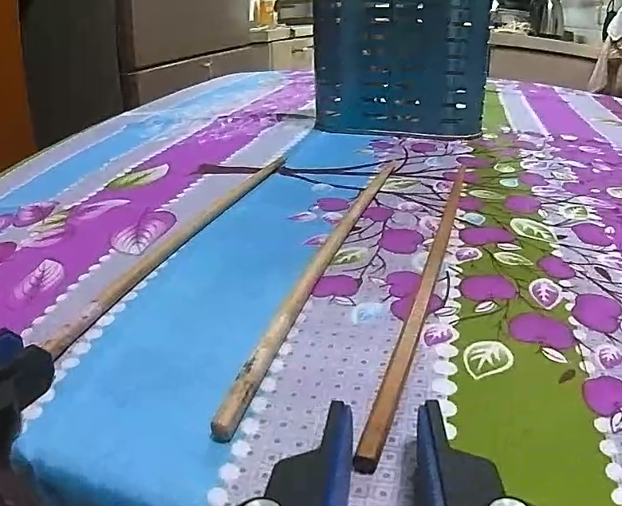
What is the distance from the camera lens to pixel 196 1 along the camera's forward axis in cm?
107.6

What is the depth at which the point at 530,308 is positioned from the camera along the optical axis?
0.17 metres

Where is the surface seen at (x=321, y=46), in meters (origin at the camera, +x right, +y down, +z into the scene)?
(0.004, -0.176, 0.393)

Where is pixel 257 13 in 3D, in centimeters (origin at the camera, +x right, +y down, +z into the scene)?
(-37.3, -147.3, 276.5)

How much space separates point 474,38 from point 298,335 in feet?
0.99

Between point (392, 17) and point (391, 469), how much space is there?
1.119 ft

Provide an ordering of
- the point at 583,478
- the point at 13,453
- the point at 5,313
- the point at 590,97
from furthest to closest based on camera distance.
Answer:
1. the point at 590,97
2. the point at 5,313
3. the point at 13,453
4. the point at 583,478

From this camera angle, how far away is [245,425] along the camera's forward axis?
0.13 meters

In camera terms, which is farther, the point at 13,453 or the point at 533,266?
the point at 533,266

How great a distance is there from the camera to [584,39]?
76.86 inches

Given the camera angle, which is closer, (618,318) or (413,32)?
(618,318)

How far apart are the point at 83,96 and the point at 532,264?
1.06 metres

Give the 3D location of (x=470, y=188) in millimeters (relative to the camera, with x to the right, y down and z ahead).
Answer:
(95, -40, 284)

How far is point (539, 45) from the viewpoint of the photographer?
152.0 cm

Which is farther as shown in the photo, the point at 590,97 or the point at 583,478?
the point at 590,97

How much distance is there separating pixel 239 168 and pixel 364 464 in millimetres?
263

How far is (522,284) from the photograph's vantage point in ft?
0.62

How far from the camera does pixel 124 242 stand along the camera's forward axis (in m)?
0.25

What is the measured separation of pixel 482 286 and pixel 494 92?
509mm

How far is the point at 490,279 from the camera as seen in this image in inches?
7.59

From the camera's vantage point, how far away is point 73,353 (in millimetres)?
170

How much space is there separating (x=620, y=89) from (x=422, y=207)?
150.9cm

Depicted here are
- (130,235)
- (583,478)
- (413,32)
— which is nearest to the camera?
(583,478)
